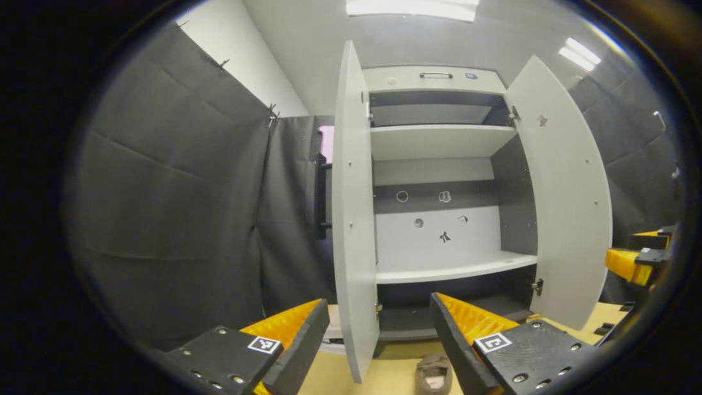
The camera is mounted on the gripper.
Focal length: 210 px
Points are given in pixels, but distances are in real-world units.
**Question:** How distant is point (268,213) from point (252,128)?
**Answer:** 67.6 cm

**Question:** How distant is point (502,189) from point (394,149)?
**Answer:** 47.3 cm

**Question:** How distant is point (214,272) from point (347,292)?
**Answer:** 85.2 cm

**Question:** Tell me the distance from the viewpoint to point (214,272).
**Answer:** 72.8 cm

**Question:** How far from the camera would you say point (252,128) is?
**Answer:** 123.2 cm

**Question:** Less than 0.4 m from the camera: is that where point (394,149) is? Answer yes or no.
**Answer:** No

